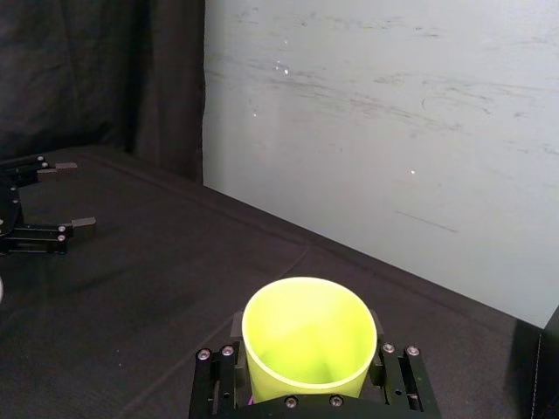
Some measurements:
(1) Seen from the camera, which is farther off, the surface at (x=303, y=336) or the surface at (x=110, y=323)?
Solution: The surface at (x=110, y=323) is more distant.
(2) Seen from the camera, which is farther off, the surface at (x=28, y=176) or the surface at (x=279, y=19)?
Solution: The surface at (x=279, y=19) is more distant.
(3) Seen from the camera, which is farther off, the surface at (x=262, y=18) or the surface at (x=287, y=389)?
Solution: The surface at (x=262, y=18) is more distant.
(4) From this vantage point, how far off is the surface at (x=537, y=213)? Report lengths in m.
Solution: Depth: 0.549 m.
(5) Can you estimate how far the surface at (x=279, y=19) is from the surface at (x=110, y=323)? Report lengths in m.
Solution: I get 0.657 m.
